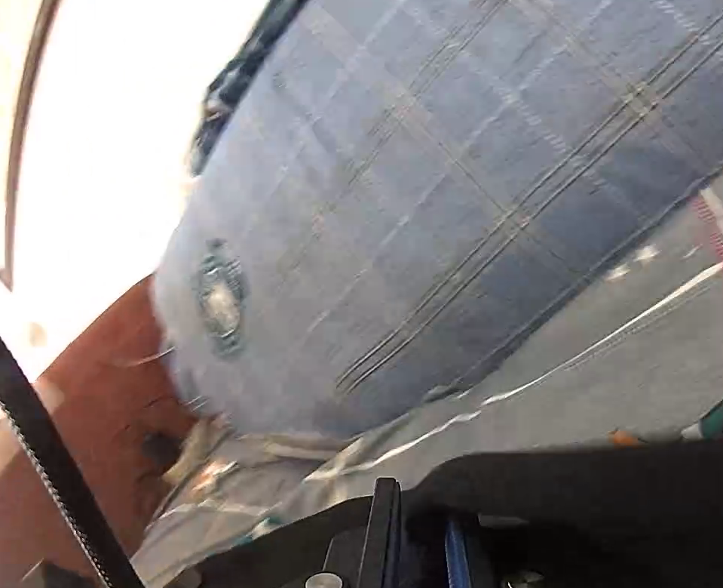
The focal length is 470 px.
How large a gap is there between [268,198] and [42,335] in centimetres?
147.9

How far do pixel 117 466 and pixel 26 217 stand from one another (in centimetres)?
100.5

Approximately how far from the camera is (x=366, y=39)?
0.437 metres

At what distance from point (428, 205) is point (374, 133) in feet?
0.314

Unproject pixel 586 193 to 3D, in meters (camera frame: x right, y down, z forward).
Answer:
(0.188, -0.092, 0.359)

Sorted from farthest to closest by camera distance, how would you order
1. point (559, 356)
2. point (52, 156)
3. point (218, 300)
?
point (52, 156) > point (218, 300) > point (559, 356)

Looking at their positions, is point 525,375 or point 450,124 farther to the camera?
point 450,124

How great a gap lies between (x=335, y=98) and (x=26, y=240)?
138.4cm

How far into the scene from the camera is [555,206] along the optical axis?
37.8cm

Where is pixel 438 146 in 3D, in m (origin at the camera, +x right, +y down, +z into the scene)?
(0.069, -0.142, 0.425)

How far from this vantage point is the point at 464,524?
0.097 m

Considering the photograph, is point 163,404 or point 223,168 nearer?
point 223,168

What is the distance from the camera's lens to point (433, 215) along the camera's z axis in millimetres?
447

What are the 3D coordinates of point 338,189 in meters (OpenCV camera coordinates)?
(-0.026, -0.114, 0.503)

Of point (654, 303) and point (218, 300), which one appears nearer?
point (654, 303)

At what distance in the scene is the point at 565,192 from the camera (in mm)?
369

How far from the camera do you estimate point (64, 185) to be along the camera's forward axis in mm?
1159

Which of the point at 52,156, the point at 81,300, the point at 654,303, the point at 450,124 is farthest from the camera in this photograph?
the point at 81,300

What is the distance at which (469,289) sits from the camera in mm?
449

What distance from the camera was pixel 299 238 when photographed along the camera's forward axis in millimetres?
553

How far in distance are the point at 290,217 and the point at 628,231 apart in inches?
14.65

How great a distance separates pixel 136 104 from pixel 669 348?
1.100 metres

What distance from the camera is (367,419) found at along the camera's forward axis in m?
0.583
